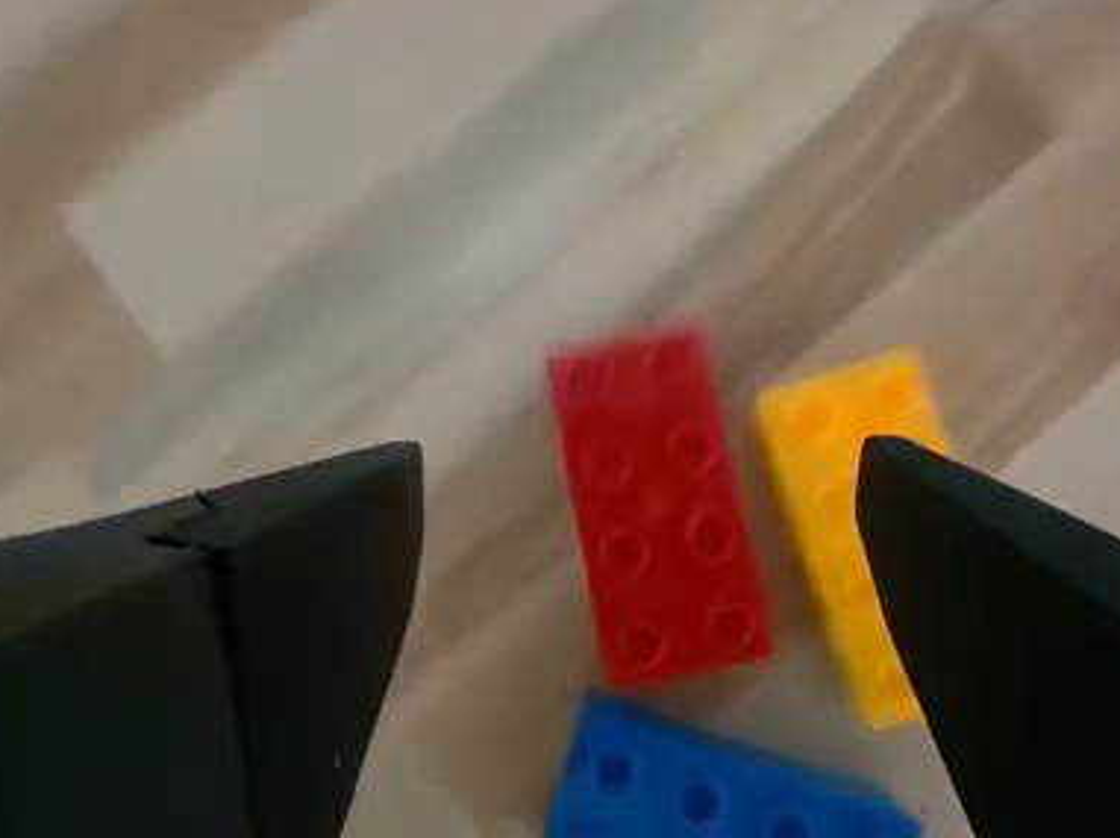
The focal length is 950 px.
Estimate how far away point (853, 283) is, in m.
0.216
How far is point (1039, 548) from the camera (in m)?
0.075
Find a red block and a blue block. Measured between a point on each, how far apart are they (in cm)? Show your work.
Red block: at (677, 592), depth: about 19.0 cm
Blue block: at (665, 780), depth: about 18.4 cm
Gap in the image plane: about 3.5 cm
Depth gap = 19.0 - 18.4 = 0.6 cm
Straight-line distance = sqrt(gap in the image plane^2 + depth gap^2) = sqrt(3.5^2 + 0.6^2) = 3.6 cm
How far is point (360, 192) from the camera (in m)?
0.224
